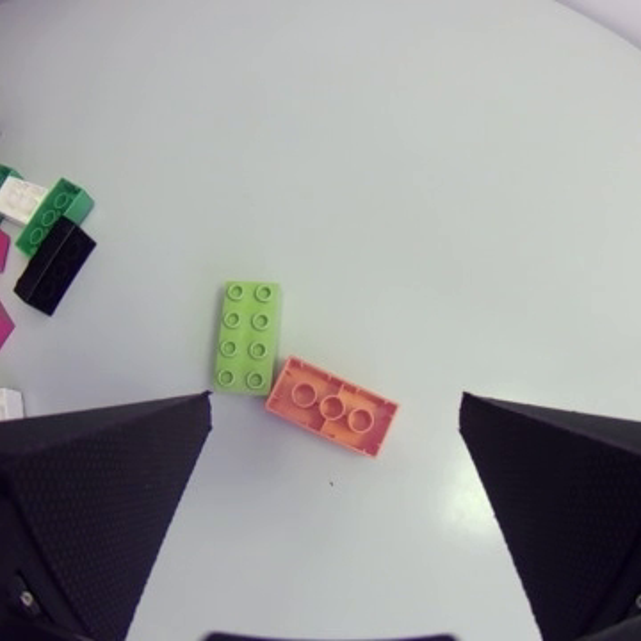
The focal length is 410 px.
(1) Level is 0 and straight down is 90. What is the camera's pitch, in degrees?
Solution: 75
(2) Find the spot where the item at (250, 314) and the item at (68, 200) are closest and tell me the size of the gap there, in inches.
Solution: 5.3
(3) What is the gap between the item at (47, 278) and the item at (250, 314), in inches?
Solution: 4.4
